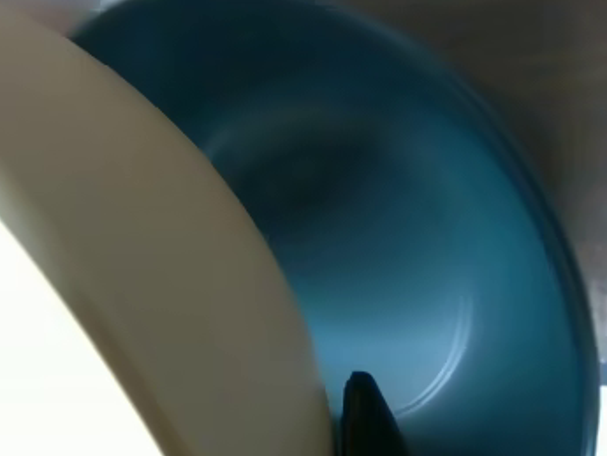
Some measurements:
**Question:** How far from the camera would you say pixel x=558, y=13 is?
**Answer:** About 159 millimetres from the camera.

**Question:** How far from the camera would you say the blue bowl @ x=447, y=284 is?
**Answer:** About 175 millimetres from the camera.

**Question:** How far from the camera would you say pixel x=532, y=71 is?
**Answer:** About 165 millimetres from the camera.

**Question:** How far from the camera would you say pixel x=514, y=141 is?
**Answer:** About 167 millimetres from the camera.

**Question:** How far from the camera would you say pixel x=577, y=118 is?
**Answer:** About 162 millimetres from the camera.

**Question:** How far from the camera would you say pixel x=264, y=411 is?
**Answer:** About 70 millimetres from the camera.

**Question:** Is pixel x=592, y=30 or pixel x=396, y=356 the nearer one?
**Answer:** I'd say pixel x=592, y=30.

